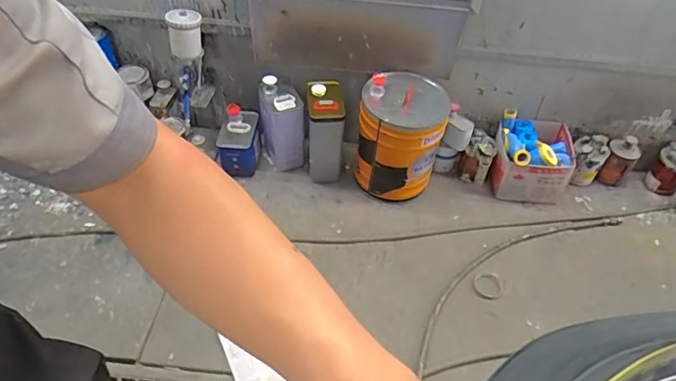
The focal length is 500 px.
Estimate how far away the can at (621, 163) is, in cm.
168.2
